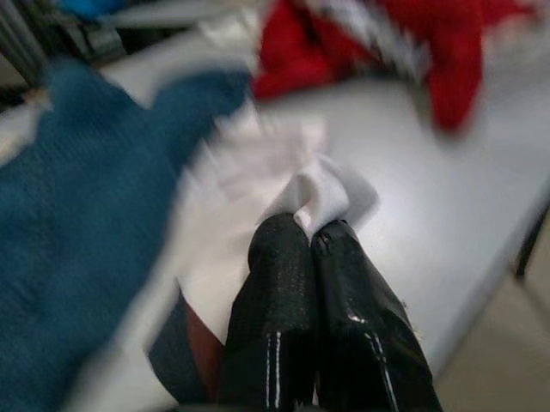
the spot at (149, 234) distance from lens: 18 cm
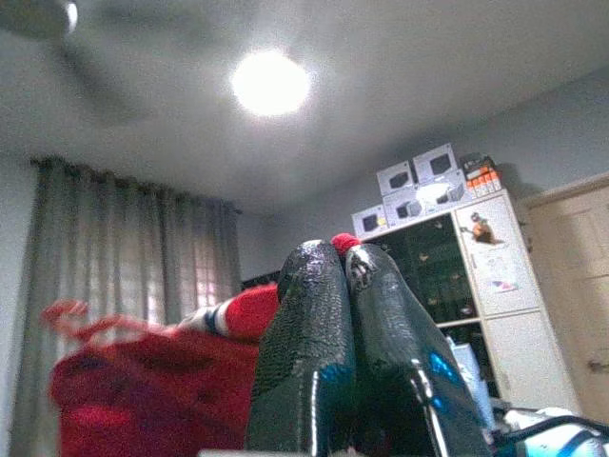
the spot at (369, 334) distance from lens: 6 cm
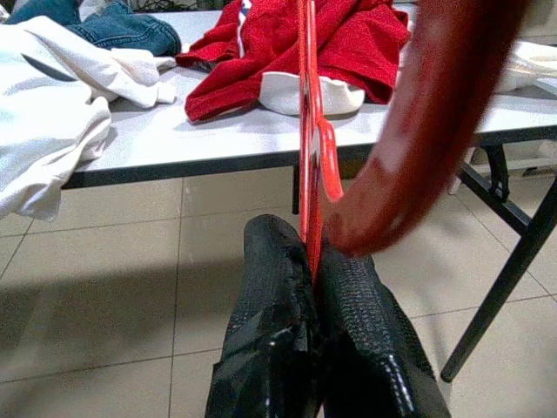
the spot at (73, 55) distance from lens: 31 cm
